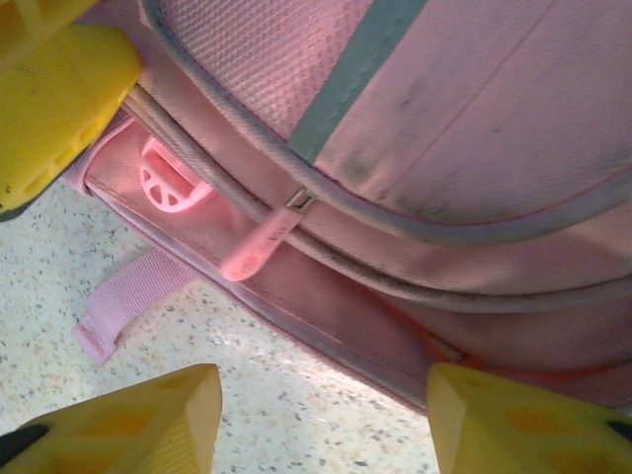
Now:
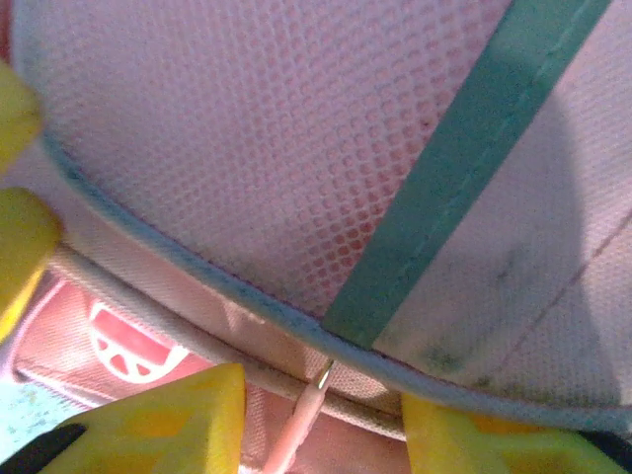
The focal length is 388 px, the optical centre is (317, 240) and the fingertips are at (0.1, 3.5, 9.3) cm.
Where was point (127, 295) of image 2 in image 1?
[172, 130]
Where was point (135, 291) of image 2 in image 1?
[178, 127]
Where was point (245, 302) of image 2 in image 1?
[245, 127]
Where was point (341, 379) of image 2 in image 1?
[312, 221]
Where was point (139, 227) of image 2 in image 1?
[193, 67]
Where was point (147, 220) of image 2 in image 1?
[198, 61]
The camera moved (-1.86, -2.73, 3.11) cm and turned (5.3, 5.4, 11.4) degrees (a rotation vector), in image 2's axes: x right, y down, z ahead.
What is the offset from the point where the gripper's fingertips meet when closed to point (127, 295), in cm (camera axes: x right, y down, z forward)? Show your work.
In image 1: (172, 130)
Lens distortion: small
Without the rotation = (172, 130) rotated by (-5.3, -5.4, -11.4) degrees = (116, 199)
Disparity in y = 199 - 295 = -96 px
Pixels from centre = 199 - 240 = -41 px
Depth = (focal length · move down - pixels from centre · move ahead) / disparity = (388 · (-2.73) - (-41) · 3.11) / (-96) = (-1059.24 - (-127.51)) / (-96) = -931.73 / (-96) = 9.7 cm
Right of the camera = (x - centre x) · depth / focal length = (127 - 317) · 9.7 / 388 = -4.7 cm
Down from the camera = (y - centre y) · depth / focal length = (295 - 240) · 9.7 / 388 = 1.4 cm
From the fingertips = (right, down, depth) - fingertips = (-4.7, 1.4, 9.7) - (0.1, 3.5, 9.3) = (-4.8, -2.1, 0.4) cm
Between the fingers? maybe
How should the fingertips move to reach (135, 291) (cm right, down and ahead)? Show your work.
In image 1: (178, 127)
Lens distortion: small
Without the rotation = (178, 127) rotated by (-5.3, -5.4, -11.4) degrees = (122, 195)
Disparity in y = 195 - 291 = -96 px
Pixels from centre = 195 - 240 = -45 px
Depth = (focal length · move down - pixels from centre · move ahead) / disparity = (388 · (-2.73) - (-45) · 3.11) / (-96) = (-1059.24 - (-139.95)) / (-96) = -919.29 / (-96) = 9.6 cm
Right of the camera = (x - centre x) · depth / focal length = (135 - 317) · 9.6 / 388 = -4.5 cm
Down from the camera = (y - centre y) · depth / focal length = (291 - 240) · 9.6 / 388 = 1.3 cm
From the fingertips = (right, down, depth) - fingertips = (-4.5, 1.3, 9.6) - (0.1, 3.5, 9.3) = (-4.6, -2.2, 0.3) cm
Between the fingers? no
